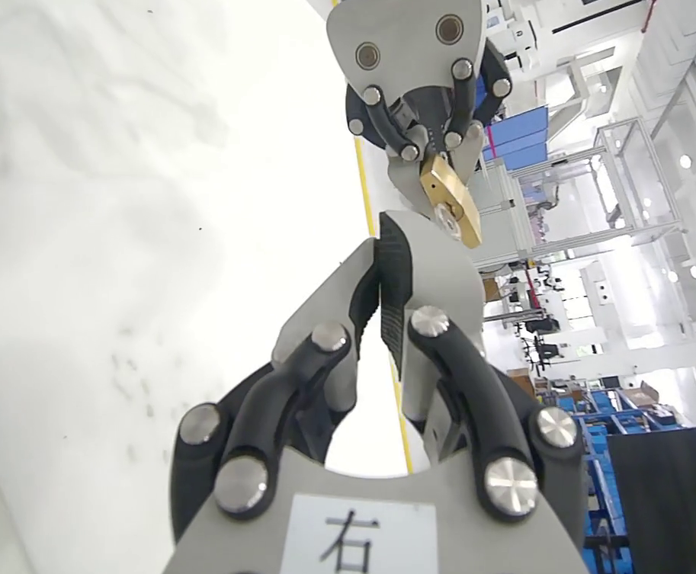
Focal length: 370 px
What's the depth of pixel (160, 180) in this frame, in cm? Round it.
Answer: Somewhere near 27 cm.
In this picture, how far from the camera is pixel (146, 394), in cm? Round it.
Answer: It's 24 cm away.
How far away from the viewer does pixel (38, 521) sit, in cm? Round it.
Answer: The depth is 18 cm.
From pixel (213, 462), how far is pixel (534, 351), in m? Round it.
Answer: Roughly 7.39 m in a straight line.
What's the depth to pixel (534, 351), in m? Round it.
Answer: Looks like 6.52 m.
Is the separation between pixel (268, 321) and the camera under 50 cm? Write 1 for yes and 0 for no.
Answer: 1
